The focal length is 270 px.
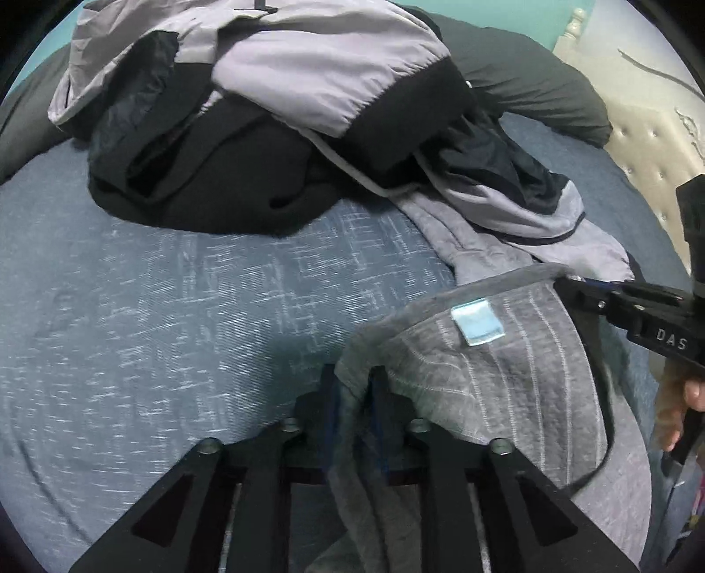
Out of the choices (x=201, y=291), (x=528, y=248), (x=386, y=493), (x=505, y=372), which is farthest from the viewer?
(x=528, y=248)

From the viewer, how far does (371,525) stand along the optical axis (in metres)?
0.071

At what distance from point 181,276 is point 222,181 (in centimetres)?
6.0

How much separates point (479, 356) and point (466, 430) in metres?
0.036

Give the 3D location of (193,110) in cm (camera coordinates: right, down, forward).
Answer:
(-9.9, -11.5, 11.4)

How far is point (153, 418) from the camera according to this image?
9.5 cm

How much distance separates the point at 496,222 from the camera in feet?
0.577

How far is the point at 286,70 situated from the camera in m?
0.107

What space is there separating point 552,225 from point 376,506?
0.801ft

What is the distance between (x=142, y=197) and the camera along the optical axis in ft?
0.407

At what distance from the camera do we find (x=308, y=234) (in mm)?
165

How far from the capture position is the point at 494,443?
0.202ft

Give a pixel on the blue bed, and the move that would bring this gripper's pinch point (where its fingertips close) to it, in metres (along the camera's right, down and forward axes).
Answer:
(176, 309), offset (-0.096, -0.028, -0.006)

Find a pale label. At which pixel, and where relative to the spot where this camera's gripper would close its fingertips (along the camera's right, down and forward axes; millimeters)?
(478,326), offset (63, -20, -6)

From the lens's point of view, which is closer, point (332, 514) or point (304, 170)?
point (332, 514)

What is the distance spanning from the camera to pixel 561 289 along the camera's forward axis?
12.7 cm

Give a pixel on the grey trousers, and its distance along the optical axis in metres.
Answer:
(507,375), 0.111 metres

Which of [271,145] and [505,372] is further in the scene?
[271,145]

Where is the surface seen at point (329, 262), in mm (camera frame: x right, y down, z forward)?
(-14, -21, 158)

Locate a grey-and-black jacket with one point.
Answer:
[309, 66]

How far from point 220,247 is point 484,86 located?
21.33 inches
